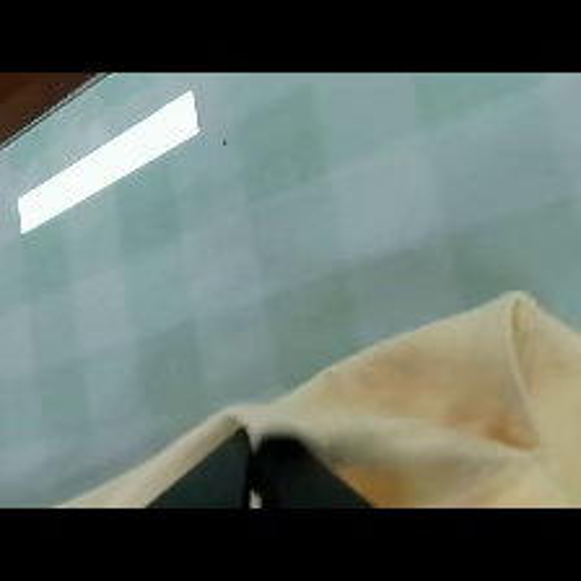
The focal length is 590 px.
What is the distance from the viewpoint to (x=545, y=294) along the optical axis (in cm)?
19.3

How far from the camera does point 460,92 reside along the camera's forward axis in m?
0.213

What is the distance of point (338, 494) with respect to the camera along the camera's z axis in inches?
5.45
